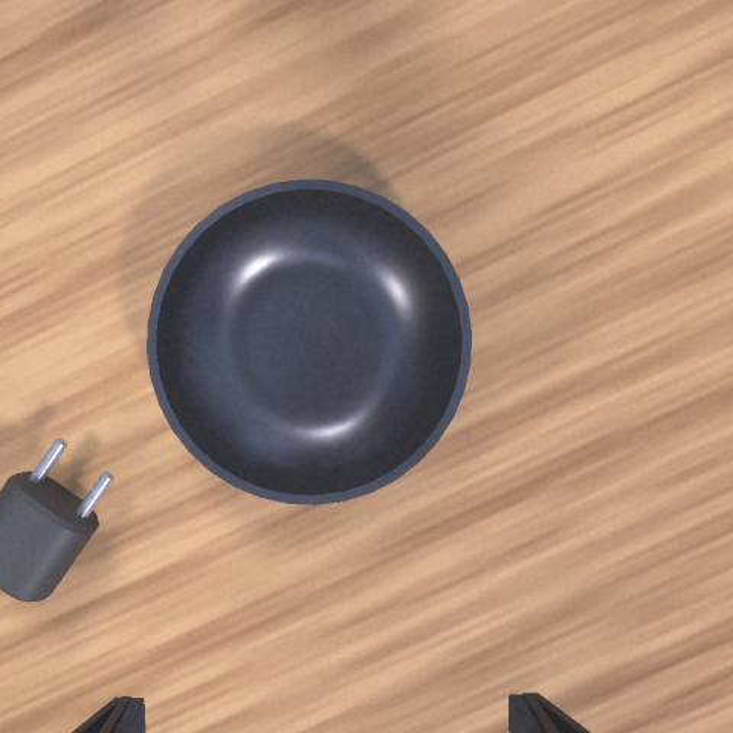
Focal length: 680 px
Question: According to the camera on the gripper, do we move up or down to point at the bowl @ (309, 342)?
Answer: up

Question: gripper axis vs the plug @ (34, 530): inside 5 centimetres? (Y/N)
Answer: N

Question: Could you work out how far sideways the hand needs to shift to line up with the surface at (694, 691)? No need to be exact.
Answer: right by 13 centimetres

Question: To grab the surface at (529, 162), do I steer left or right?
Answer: right

